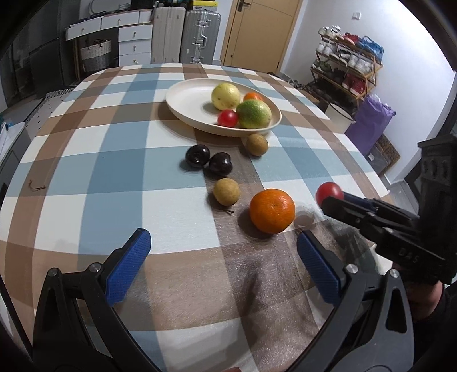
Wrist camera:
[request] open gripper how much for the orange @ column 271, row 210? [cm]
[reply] 4.1 centimeters
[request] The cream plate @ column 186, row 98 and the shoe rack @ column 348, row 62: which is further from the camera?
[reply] The shoe rack
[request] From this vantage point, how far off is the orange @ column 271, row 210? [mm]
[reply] 139 millimeters
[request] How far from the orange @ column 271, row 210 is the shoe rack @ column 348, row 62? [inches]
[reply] 64.7 inches
